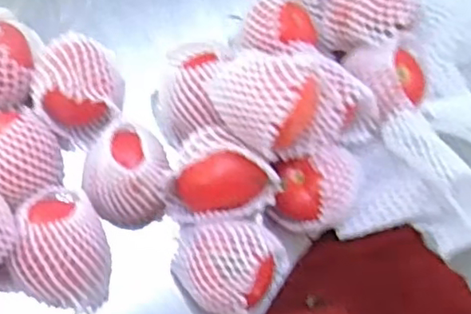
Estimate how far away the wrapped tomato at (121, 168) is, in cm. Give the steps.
Edges: (126, 121), (126, 229)
Real size ≈ 8.7 cm
Size in the image = 229 - 121 = 108 px
Focal length ≈ 590 px
Depth = focal length * real size / size in the image = 590 * 8.7 / 108 = 47.5 cm
